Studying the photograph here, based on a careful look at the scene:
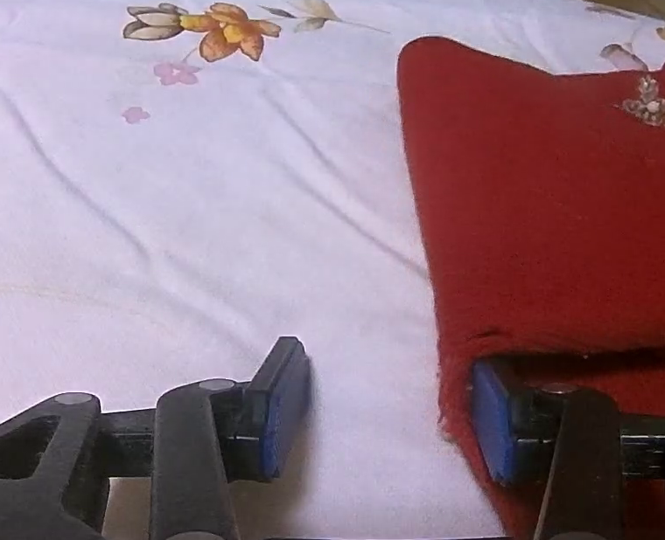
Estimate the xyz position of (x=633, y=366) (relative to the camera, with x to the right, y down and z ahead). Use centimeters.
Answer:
(7.3, 2.5, 15.0)

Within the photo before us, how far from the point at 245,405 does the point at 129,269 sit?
0.251 feet

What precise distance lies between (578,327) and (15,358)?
0.437ft

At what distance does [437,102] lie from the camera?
0.220 m

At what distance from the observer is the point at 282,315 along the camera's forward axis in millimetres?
168

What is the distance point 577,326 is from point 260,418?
78mm

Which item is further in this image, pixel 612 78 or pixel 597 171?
pixel 612 78

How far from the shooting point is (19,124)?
0.695 feet

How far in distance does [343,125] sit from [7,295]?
0.443 ft

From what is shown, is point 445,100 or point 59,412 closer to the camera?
point 59,412

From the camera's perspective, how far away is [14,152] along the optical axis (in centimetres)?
20.0

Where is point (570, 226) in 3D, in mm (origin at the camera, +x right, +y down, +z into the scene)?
(66, -11, 176)

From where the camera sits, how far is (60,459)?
0.271ft

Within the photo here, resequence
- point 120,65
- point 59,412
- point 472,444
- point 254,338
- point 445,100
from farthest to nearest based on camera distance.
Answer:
1. point 120,65
2. point 445,100
3. point 254,338
4. point 472,444
5. point 59,412

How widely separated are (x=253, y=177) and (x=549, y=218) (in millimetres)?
93

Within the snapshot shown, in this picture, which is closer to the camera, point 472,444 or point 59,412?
point 59,412

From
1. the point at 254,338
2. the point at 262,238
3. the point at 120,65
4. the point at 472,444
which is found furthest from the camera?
the point at 120,65

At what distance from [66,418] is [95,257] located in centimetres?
8.6

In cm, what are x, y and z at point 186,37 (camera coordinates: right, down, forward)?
(-6.5, -10.1, 27.4)

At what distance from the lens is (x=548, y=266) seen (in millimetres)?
166

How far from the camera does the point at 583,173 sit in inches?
7.70

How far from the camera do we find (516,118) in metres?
0.213

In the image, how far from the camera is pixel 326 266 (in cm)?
18.3
